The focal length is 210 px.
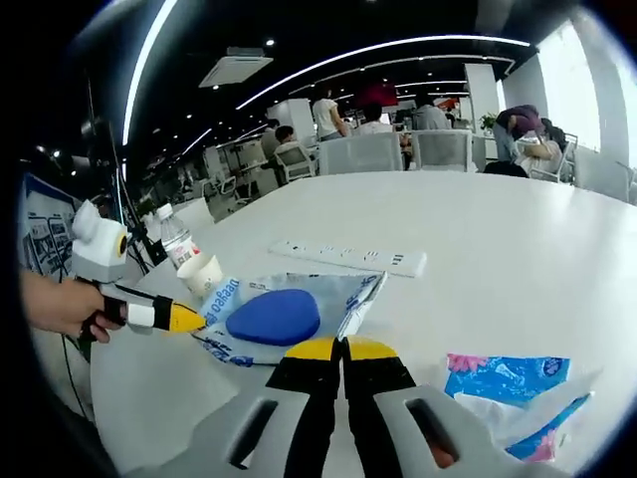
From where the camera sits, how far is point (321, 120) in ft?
6.559

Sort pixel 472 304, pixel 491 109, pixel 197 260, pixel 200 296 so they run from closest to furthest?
pixel 472 304, pixel 200 296, pixel 197 260, pixel 491 109

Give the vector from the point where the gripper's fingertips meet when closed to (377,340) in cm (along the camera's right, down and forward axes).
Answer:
(3.3, 4.6, 7.7)

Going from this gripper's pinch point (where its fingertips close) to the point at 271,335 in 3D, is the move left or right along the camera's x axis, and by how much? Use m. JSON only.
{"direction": "left", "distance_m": 0.078}

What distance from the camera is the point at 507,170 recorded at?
1.354 m

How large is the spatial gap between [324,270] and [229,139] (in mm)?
6340

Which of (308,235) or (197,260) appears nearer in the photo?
(197,260)

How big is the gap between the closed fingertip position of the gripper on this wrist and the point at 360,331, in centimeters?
10.3

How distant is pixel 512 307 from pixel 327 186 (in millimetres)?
744

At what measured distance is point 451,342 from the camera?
17.6cm

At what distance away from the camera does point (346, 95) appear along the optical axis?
4.547 meters

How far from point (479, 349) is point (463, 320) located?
0.042m

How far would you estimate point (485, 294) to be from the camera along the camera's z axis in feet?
0.697

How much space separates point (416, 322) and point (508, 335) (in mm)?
111

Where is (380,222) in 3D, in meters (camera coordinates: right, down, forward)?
(0.094, -0.046, 0.440)

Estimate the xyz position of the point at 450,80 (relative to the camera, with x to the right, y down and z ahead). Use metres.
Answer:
(2.957, -4.256, 3.623)

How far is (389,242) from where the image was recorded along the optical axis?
1.205 feet

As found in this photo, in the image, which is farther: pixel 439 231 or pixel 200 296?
pixel 439 231

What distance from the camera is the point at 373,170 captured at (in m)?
1.056

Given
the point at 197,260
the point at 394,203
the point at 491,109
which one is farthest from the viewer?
the point at 491,109

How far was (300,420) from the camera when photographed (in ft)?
0.150

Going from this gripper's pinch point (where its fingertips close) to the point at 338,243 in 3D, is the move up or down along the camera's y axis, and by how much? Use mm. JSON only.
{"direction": "up", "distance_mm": 57}

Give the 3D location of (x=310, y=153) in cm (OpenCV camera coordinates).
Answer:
(-39.2, -135.3, 294.7)

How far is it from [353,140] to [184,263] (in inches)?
40.31

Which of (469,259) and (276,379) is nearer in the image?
(276,379)

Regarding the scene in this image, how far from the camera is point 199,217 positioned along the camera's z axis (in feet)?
5.905

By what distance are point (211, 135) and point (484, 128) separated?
20.970ft
